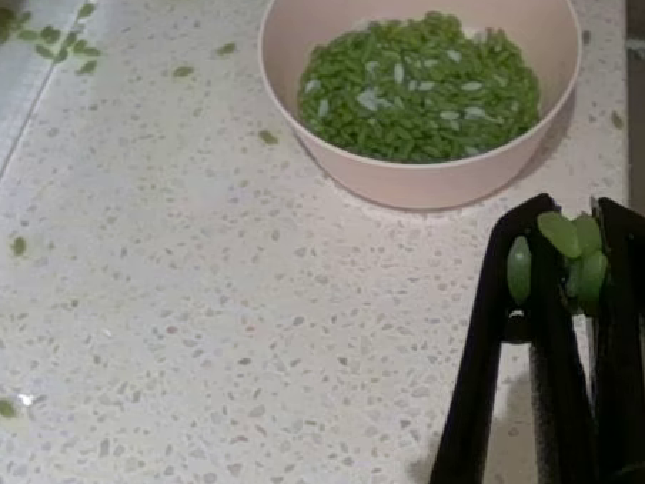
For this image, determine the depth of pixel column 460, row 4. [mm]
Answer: 377 millimetres
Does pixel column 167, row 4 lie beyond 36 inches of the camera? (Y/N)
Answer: N
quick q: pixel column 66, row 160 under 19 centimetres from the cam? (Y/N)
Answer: N
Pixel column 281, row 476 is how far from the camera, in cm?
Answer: 29.9 centimetres
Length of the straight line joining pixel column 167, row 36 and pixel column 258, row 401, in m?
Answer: 0.174 metres
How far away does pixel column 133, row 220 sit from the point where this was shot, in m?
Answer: 0.360 metres
